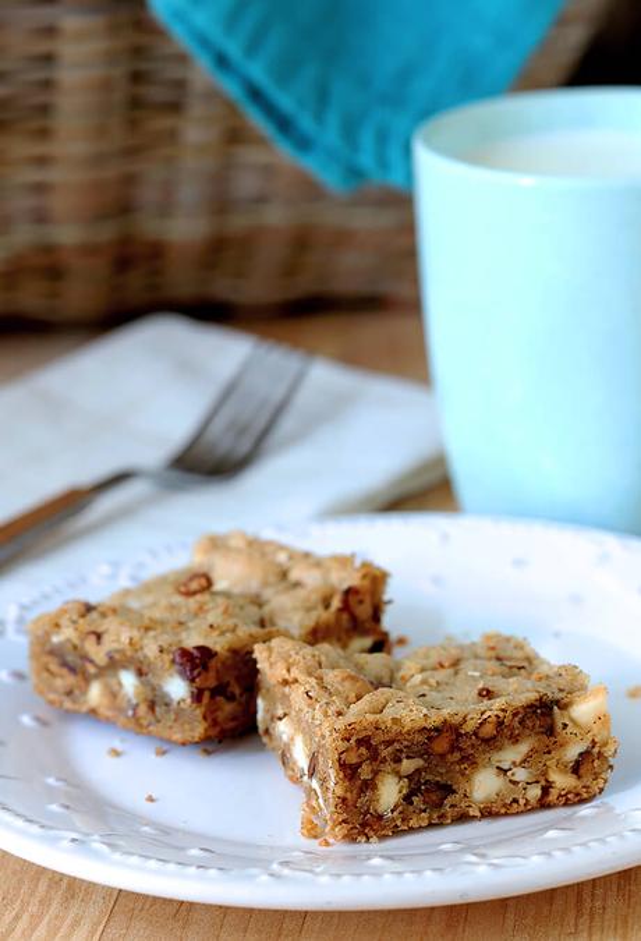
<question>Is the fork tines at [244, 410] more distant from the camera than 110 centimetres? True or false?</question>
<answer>False</answer>
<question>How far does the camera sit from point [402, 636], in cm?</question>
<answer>About 46 centimetres</answer>
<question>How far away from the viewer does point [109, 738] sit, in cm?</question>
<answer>About 42 centimetres</answer>
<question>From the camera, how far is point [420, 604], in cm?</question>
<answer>About 47 centimetres</answer>
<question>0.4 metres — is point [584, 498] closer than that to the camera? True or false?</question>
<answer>False</answer>
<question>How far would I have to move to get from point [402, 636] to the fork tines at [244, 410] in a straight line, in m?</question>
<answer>About 0.13 metres</answer>
